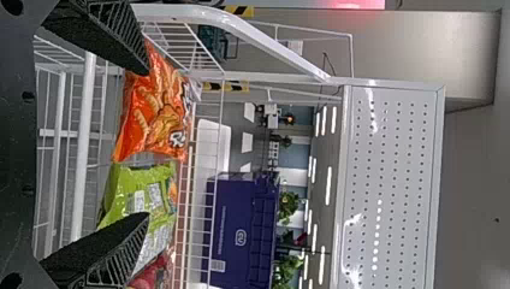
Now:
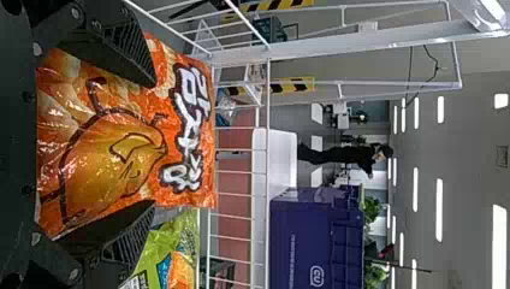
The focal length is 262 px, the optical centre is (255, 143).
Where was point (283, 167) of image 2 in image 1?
[218, 155]
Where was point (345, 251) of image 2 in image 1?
[263, 216]
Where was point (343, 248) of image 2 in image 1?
[261, 215]
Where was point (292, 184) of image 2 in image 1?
[225, 169]
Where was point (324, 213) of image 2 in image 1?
[248, 189]
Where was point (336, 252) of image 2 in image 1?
[256, 217]
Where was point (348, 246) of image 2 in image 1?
[265, 213]
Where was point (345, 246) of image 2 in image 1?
[263, 213]
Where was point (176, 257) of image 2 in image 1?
[171, 179]
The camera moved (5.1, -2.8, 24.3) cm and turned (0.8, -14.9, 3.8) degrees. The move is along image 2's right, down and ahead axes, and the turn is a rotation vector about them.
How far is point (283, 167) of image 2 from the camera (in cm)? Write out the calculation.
Match in image 1: (218, 155)
Lens distortion: small
With the camera's turn undone = (218, 155) rotated by (-0.8, 14.9, -3.8) degrees = (287, 159)
Parallax in y = 159 − 167 = -8 px, too small to triangulate
Depth by eye ≈ 118.8 cm
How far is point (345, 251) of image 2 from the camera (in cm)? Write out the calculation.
Match in image 1: (263, 216)
Lens distortion: small
With the camera's turn undone = (263, 216) rotated by (-0.8, 14.9, -3.8) degrees = (339, 220)
Parallax in y = 220 − 251 = -31 px
Pixels from centre = 220 − 143 = 77 px
Depth = (focal length × move down − pixels from centre × move ahead) / parallax = (262 × (-2.8) − 77 × 24.3) / (-31) = (-733.6 − 1871.1) / (-31) = -2604.7 / (-31) = 84.0 cm
